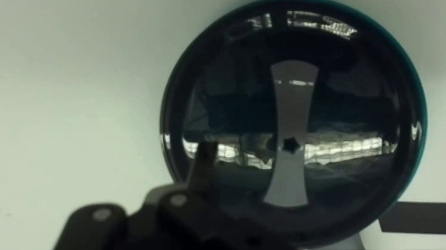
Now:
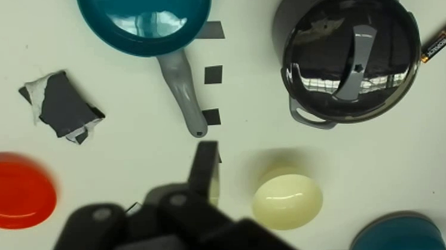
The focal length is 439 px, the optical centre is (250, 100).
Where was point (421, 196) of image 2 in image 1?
out of view
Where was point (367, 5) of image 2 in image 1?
out of view
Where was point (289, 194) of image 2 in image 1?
out of view
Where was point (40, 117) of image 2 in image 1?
out of view
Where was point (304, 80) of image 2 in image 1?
out of view
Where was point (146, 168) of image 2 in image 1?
out of view
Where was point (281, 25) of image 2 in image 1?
out of view
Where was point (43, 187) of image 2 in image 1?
out of view
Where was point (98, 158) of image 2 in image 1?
out of view
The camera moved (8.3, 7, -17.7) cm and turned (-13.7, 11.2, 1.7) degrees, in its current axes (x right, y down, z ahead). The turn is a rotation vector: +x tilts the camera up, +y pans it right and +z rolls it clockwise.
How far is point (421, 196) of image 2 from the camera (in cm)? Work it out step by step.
Same point in image 1: out of view, so can't triangulate
Depth by eye ≈ 55.9 cm
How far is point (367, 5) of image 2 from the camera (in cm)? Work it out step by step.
Same point in image 1: out of view, so can't triangulate
Depth by eye ≈ 33.8 cm
